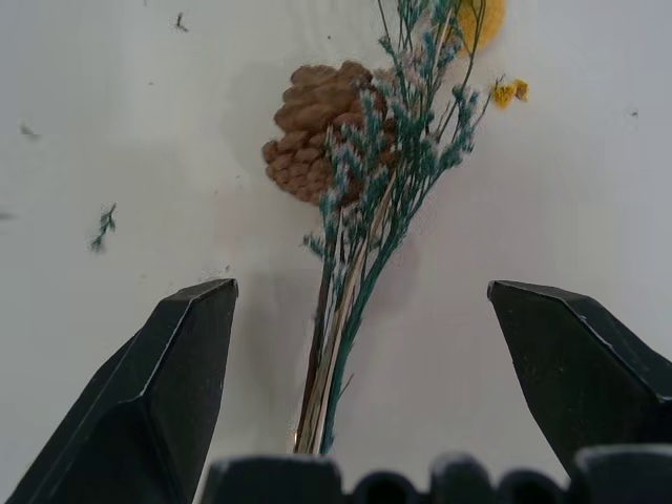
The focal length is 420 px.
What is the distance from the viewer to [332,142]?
117 mm

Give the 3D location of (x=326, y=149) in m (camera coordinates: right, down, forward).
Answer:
(-0.001, -0.029, 0.119)

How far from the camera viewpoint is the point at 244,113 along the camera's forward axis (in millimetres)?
140

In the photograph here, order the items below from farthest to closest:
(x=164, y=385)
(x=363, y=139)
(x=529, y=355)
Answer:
(x=363, y=139), (x=529, y=355), (x=164, y=385)

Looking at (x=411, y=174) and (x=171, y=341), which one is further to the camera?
(x=411, y=174)

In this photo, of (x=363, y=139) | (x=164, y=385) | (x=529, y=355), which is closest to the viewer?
(x=164, y=385)

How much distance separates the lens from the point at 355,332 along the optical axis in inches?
4.56

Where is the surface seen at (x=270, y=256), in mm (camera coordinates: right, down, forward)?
(-19, 1, 131)

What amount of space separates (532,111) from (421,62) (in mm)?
54

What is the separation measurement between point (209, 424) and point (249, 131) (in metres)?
0.095

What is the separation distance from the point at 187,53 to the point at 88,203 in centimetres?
6.1

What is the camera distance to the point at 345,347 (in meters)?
0.113

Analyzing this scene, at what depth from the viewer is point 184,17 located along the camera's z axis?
0.143 meters

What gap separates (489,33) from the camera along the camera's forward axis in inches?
5.76

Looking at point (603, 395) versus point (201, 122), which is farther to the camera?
point (201, 122)

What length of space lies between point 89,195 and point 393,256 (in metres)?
0.095

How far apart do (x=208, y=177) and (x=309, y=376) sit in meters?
0.070

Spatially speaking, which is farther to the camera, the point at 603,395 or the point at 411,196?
the point at 411,196

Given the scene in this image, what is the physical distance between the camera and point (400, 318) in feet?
0.414

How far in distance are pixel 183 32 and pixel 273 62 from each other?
0.106 feet

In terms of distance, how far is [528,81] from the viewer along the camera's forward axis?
0.160 meters

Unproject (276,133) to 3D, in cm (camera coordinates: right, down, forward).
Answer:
(-1.8, -4.0, 14.1)

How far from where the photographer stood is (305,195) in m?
0.122
